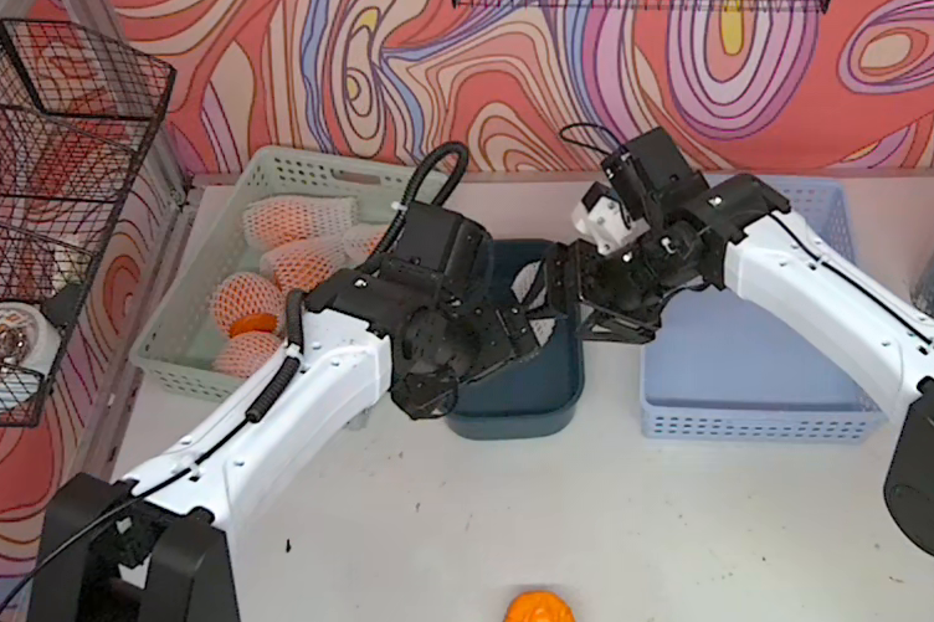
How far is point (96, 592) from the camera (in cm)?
48.3
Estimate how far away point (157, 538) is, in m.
0.467
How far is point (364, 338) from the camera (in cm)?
58.5
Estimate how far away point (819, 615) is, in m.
0.865
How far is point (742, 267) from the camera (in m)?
0.660
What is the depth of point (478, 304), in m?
0.798
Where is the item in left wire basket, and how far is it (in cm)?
(0, 350), 71.5 cm
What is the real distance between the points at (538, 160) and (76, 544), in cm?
88.2
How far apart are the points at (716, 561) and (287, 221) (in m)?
0.624
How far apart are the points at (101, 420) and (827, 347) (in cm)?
84.2
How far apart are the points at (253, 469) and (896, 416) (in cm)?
38.8
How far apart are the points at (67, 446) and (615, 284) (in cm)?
65.9
